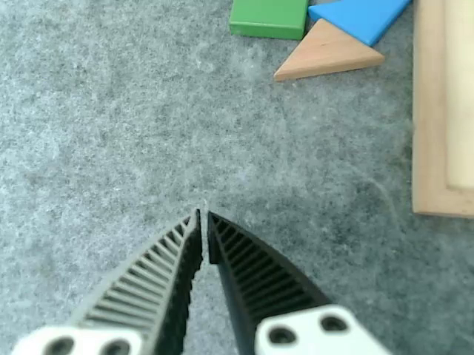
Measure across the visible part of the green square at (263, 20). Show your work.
Real size: about 2.2 cm
Opposite edges: (229, 20), (306, 20)
Apparent size = 306 - 229 = 77 px
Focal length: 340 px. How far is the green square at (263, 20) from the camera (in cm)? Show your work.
Distance = focal length * real size / apparent size = 340 * 2.2 / 77 = 9.7 cm
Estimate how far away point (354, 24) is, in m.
0.094
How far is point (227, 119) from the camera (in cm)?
9.7
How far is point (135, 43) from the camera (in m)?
0.104
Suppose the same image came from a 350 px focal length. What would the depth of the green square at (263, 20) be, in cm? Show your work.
Distance = focal length * real size / apparent size = 350 * 2.2 / 77 = 10.0 cm
